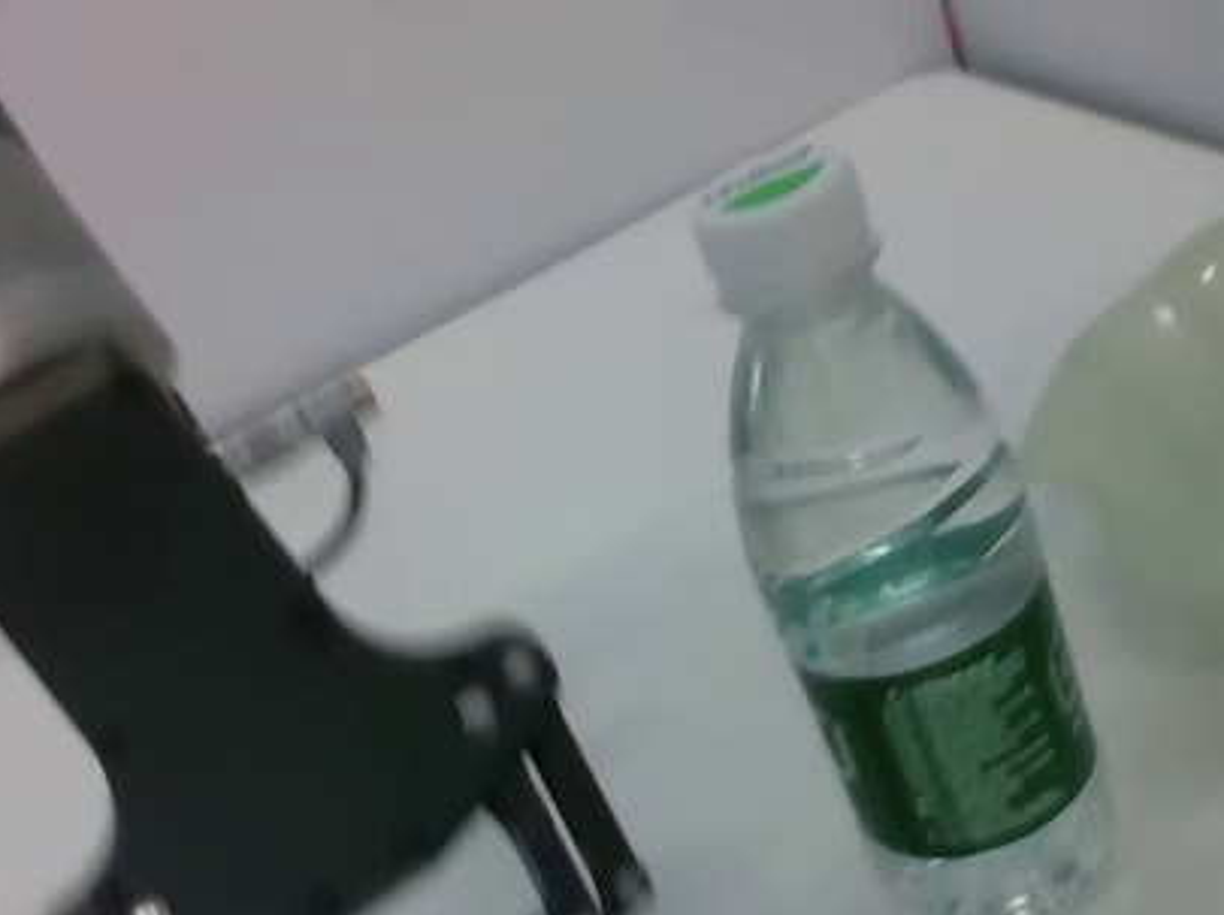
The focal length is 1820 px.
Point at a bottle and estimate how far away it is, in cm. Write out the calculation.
Location: (920, 650)
Edges: (760, 589), (1025, 496)
Size in the image = √((1025 - 760)² + (589 - 496)²) = 281 px
Actual size ≈ 5.8 cm
Distance from the camera = focal length × actual size / size in the image = 1820 × 5.8 / 281 = 37.6 cm
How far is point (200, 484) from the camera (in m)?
0.30
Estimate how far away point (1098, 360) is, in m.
0.51
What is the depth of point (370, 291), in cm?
83.3
